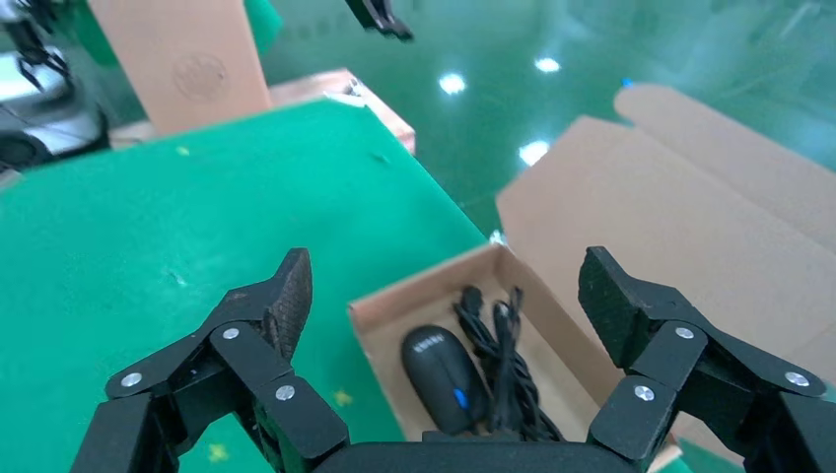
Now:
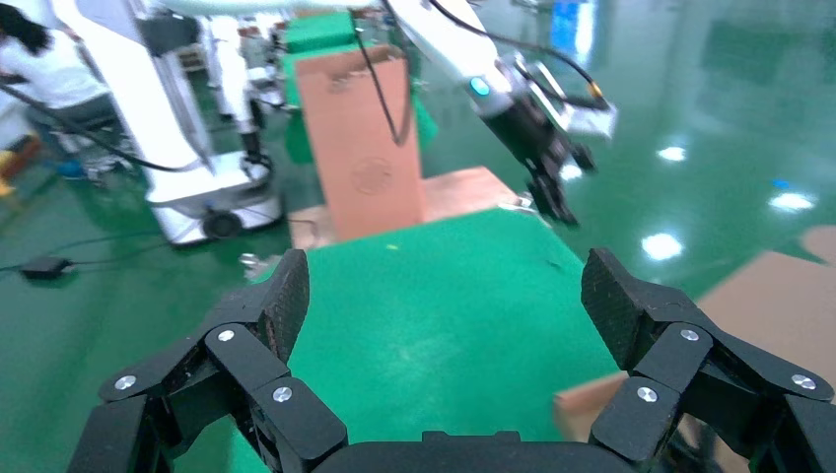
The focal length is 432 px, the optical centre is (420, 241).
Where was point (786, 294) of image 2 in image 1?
[596, 161]
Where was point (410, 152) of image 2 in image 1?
[245, 44]
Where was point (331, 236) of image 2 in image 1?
hidden
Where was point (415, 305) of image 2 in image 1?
[202, 218]
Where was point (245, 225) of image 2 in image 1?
[51, 149]
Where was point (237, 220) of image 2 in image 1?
[36, 142]
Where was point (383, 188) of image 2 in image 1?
[218, 93]
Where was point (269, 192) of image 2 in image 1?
[75, 105]
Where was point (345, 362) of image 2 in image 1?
[92, 297]
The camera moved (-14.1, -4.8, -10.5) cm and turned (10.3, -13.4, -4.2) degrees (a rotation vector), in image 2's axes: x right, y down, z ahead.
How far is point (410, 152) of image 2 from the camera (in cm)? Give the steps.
Match in image 1: (245, 44)
Lens distortion: small
Without the rotation = (245, 44) rotated by (-10.3, 13.4, 4.2) degrees = (371, 133)
Disparity in x = 371 - 410 = -39 px
Pixels from centre = 371 - 420 = -49 px
Depth = (focal length * move right - pixels from centre * move ahead) / disparity = (432 * (-14.1) - (-49) * (-10.5)) / (-39) = (-6091.2 - 514.5) / (-39) = -6605.7 / (-39) = 169.4 cm
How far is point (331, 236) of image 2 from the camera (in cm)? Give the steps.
Match in image 1: hidden, so can't triangulate
Depth by eye ~ 199.9 cm
